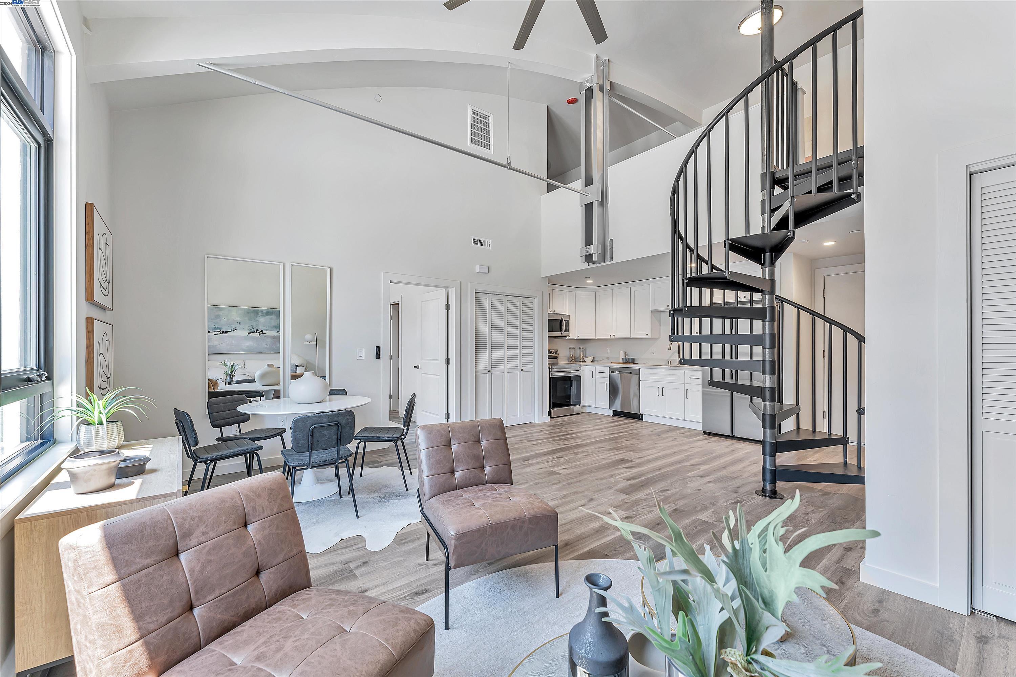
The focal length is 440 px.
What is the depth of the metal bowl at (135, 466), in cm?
196.1
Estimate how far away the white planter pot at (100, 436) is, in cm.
204.1
